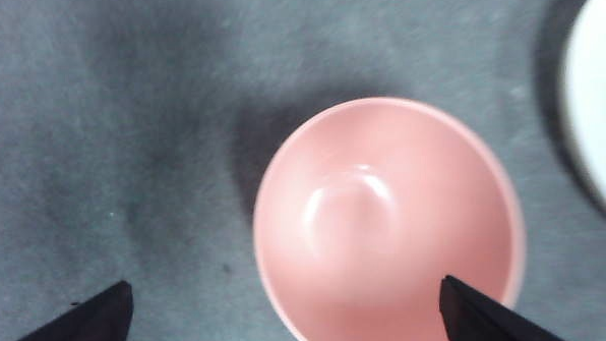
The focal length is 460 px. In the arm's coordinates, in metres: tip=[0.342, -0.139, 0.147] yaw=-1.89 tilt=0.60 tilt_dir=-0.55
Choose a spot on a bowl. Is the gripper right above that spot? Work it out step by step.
Bowl: pixel (387, 235)
Where the gripper would land: (266, 289)
Offset right in the image: about 0.072 m
Offset up in the image: about 0.028 m
Image right, in the arm's axes = (cos(yaw), sin(yaw)) = (cos(-1.89), sin(-1.89)) = (-0.314, -0.949)
Image up, in the arm's axes = (-sin(yaw), cos(yaw)) = (0.949, -0.314)
Move = offset right * image right + offset up * image up = 0.072 * (-0.314, -0.949) + 0.028 * (0.949, -0.314) = (0.004, -0.077) m
Goal = tip + move = (0.342, -0.139) + (0.004, -0.077) = (0.346, -0.216) m
Distance to move = sqrt(0.004^2 + (-0.077)^2) = 0.077 m
Lined up (within 0.02 m)? 0.077 >= 0.02, so no
